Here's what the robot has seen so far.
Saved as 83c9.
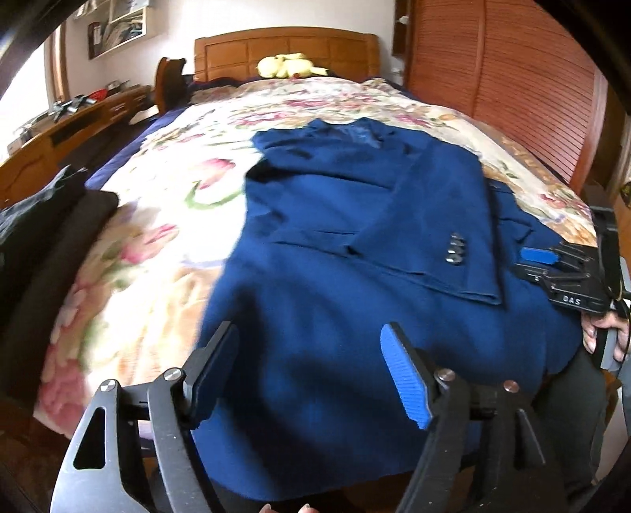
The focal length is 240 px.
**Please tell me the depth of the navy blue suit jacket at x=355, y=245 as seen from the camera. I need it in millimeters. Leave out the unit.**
197

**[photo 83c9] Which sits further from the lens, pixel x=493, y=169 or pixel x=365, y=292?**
pixel x=493, y=169

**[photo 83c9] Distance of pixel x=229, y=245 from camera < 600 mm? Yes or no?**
yes

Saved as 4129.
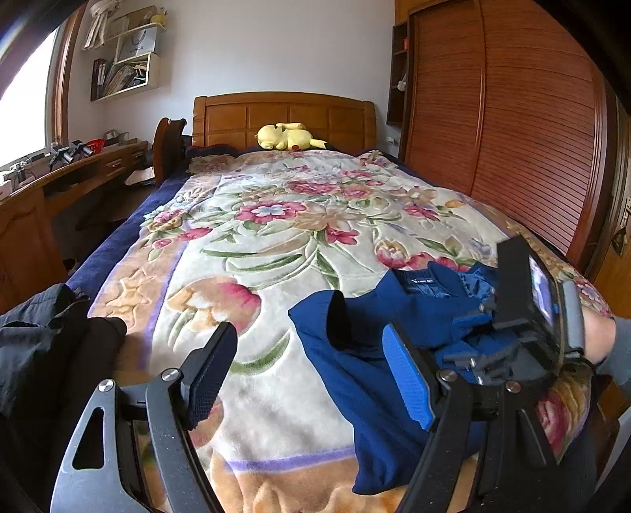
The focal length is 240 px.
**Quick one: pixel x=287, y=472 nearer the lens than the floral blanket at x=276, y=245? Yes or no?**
yes

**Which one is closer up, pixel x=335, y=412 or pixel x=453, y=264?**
pixel x=335, y=412

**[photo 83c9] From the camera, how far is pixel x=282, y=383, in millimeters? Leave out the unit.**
117

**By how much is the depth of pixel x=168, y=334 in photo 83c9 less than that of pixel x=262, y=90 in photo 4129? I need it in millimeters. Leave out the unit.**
1350

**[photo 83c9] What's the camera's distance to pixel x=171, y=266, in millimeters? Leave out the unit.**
201

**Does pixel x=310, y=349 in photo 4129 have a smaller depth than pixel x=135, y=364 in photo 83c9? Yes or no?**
no

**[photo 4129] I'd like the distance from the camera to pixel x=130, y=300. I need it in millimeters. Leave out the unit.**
335

